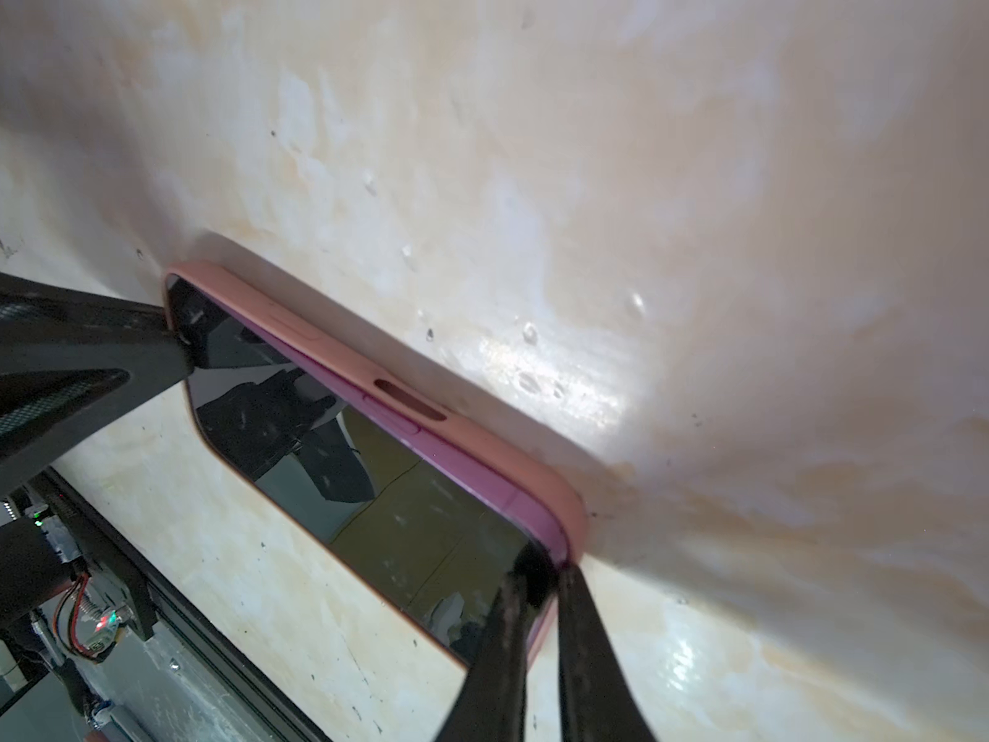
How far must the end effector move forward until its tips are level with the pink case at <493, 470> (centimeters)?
1.4 centimeters
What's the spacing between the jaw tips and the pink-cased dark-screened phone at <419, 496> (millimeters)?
39 millimeters
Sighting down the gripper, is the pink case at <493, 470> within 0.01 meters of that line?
no
